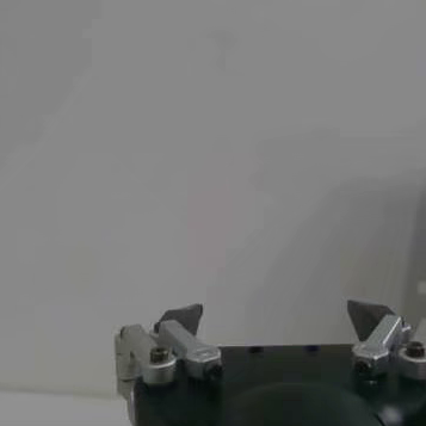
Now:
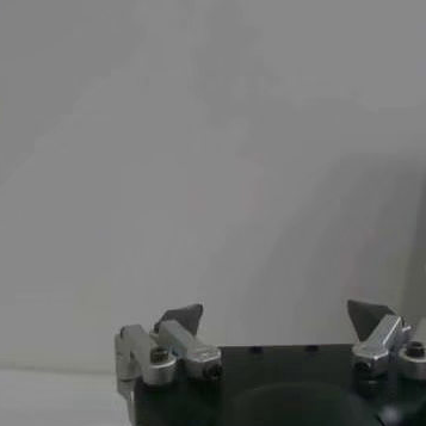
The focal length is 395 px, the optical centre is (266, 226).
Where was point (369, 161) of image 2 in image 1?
[363, 187]
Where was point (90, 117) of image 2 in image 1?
[98, 152]
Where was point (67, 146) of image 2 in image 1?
[76, 179]
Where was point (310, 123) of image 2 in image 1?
[306, 152]
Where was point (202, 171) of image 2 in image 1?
[202, 200]
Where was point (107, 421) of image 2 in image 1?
out of view
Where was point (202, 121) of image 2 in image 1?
[202, 153]
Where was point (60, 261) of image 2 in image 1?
[69, 288]
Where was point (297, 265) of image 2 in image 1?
[295, 288]
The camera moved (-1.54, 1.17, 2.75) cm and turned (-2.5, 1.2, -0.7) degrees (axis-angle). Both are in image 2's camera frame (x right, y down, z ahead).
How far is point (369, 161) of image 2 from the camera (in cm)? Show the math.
Match in image 1: (363, 187)
Lens distortion: small
Without the rotation = (363, 187) rotated by (2.5, -1.2, 0.7) degrees = (355, 171)
Shift in x = 355 - 369 = -14 px
Pixels from centre = 355 - 266 = 89 px
Depth = (focal length * move right - pixels from centre * move ahead) / shift = (395 * (-1.54) - 89 * 2.75) / (-14) = (-608.3 - 244.75) / (-14) = -853.05 / (-14) = 60.9 cm
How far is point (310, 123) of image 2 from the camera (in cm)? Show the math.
Match in image 1: (306, 152)
Lens distortion: small
Without the rotation = (306, 152) rotated by (2.5, -1.2, 0.7) degrees = (299, 135)
Shift in y = 135 - 123 = 12 px
Pixels from centre = 135 - 226 = -91 px
Depth = (focal length * move down - pixels from centre * move ahead) / shift = (395 * 1.17 - (-91) * 2.75) / 12 = (462.15 - (-250.25)) / 12 = 712.4 / 12 = 59.4 cm
